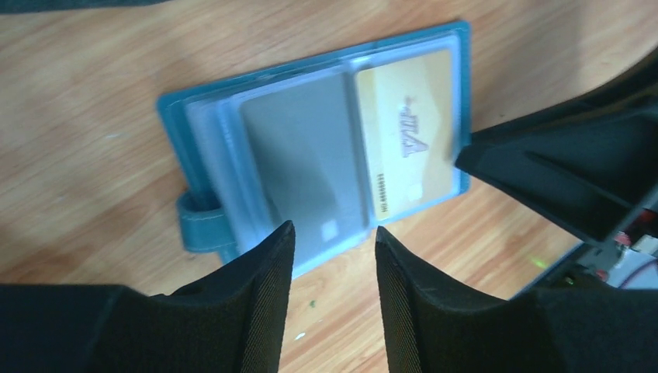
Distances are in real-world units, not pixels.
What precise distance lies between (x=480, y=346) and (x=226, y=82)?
13.1 centimetres

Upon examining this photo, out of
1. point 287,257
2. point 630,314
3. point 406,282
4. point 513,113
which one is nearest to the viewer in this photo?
point 630,314

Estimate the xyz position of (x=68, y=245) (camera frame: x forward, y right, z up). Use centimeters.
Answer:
(13.8, -11.1, -2.3)

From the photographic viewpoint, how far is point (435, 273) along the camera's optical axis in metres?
0.093

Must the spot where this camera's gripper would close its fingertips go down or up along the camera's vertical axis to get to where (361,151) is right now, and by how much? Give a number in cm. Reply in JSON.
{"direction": "up", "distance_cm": 3.8}

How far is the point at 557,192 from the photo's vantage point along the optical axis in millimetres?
168

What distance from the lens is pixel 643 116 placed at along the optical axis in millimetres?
140

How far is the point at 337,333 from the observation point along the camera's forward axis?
0.762ft

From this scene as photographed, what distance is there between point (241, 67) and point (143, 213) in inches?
3.01

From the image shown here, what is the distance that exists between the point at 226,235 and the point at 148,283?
0.049m

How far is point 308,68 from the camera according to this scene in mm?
148

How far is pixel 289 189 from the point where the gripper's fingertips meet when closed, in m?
0.028

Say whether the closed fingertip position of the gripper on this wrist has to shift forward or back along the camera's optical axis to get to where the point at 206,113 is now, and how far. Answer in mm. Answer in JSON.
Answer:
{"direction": "back", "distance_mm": 24}

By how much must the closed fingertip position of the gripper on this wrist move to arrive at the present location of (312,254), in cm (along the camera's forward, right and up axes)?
(2.8, -1.1, -1.6)

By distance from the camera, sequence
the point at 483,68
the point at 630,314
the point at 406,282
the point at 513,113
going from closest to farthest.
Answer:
the point at 630,314, the point at 406,282, the point at 483,68, the point at 513,113

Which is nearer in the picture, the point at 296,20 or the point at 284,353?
the point at 296,20

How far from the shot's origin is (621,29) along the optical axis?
0.239 meters

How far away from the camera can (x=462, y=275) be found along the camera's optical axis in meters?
0.271

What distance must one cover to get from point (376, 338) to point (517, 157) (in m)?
0.166

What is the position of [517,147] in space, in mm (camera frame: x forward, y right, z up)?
(169, 93, 22)

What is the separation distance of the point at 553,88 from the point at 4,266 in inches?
12.52

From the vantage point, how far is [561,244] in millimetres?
326

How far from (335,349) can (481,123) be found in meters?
0.184

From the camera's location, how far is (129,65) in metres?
0.123

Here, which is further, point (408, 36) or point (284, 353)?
point (284, 353)

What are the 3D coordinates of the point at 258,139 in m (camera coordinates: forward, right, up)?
(0.140, -0.032, 0.021)

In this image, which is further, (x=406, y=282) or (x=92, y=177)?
(x=92, y=177)
